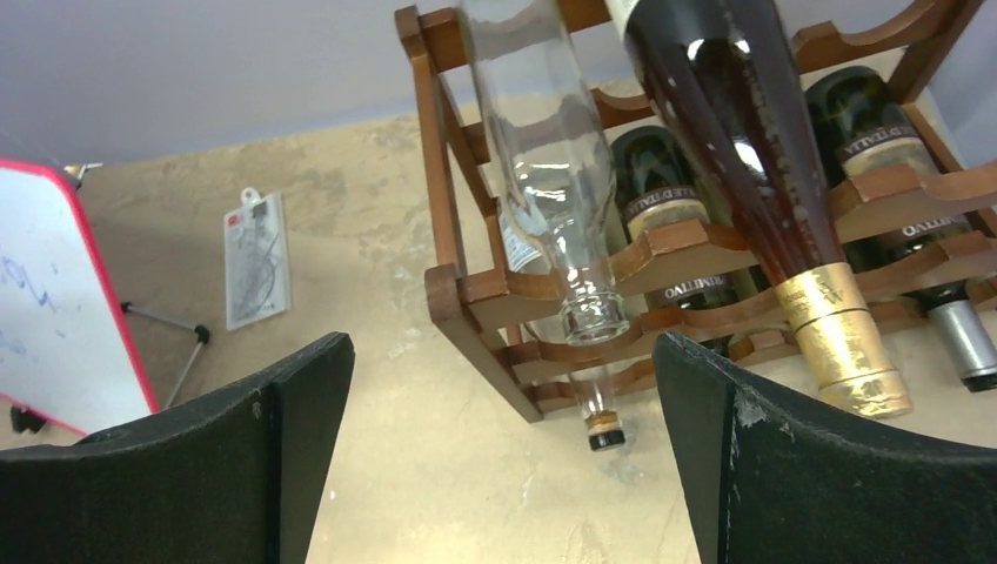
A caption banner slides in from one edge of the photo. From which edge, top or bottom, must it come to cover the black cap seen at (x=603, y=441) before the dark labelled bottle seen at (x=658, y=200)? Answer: bottom
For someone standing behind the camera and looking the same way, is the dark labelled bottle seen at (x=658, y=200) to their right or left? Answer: right
